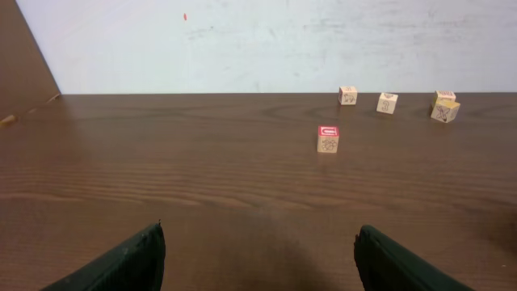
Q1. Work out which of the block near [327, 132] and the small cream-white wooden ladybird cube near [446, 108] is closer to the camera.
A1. the block

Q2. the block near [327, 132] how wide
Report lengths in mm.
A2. approx. 30 millimetres

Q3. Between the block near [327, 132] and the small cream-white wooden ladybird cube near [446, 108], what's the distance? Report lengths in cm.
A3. approx. 23.7 centimetres

